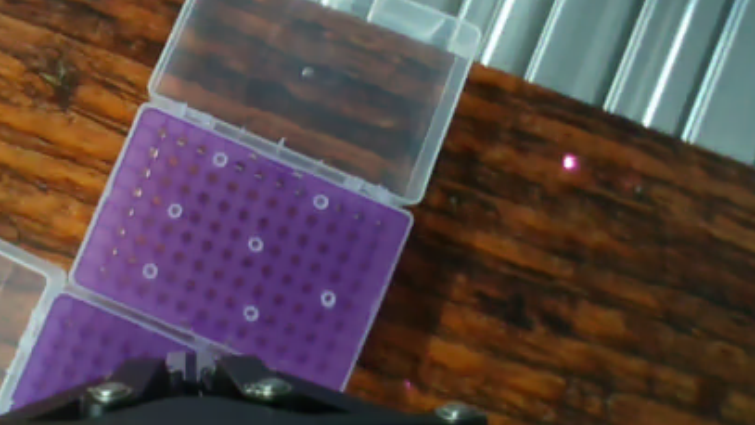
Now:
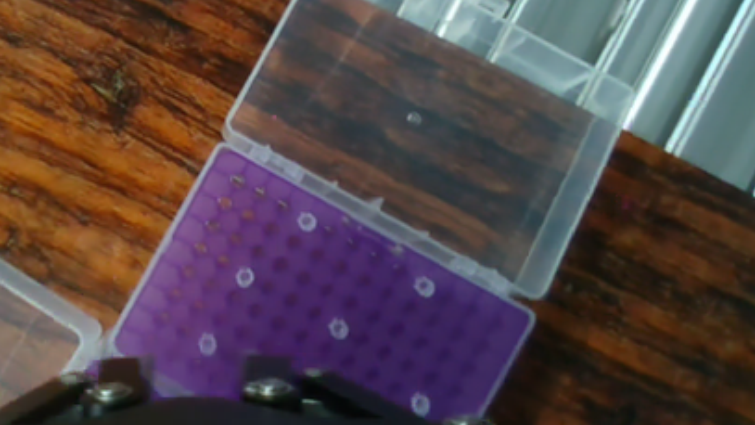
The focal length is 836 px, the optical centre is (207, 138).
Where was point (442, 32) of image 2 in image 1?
[325, 1]
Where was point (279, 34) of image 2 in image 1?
[188, 14]
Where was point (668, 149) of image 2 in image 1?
[525, 77]
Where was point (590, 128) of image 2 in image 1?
[453, 67]
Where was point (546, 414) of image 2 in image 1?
[447, 309]
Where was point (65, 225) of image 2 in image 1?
[28, 194]
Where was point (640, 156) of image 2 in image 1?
[500, 85]
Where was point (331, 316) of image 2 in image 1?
[248, 235]
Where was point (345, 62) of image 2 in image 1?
[248, 32]
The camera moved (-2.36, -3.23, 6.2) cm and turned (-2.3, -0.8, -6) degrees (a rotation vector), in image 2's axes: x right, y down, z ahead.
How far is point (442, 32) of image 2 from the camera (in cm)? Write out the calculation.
In image 1: (325, 1)
Lens distortion: small
Without the rotation = (325, 1) rotated by (2.3, 0.8, 6) degrees = (353, -20)
Disparity in x = 353 − 442 = -89 px
Pixels from centre = 353 − 207 = 146 px
Depth = (focal length × move right − pixels from centre × move ahead) / disparity = (836 × (-2.36) − 146 × 6.2) / (-89) = (-1972.96 − 905.2) / (-89) = -2878.16 / (-89) = 32.3 cm
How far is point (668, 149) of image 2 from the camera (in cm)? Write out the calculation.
In image 1: (525, 77)
Lens distortion: small
Without the rotation = (525, 77) rotated by (2.3, 0.8, 6) degrees = (546, 77)
Disparity in x = 546 − 668 = -122 px
Pixels from centre = 546 − 207 = 339 px
Depth = (focal length × move right − pixels from centre × move ahead) / disparity = (836 × (-2.36) − 339 × 6.2) / (-122) = (-1972.96 − 2101.8) / (-122) = -4074.76 / (-122) = 33.4 cm
